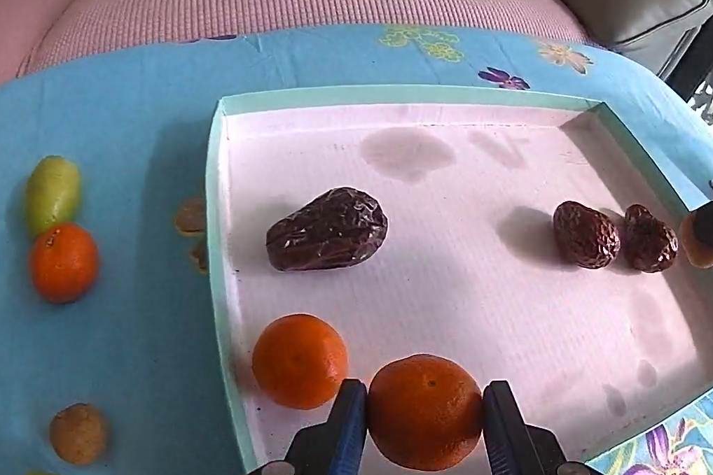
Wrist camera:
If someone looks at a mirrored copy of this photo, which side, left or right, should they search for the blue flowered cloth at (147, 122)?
right
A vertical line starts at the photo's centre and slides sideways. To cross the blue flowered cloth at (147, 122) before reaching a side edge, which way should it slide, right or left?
left
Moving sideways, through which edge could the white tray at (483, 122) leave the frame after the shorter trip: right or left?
right
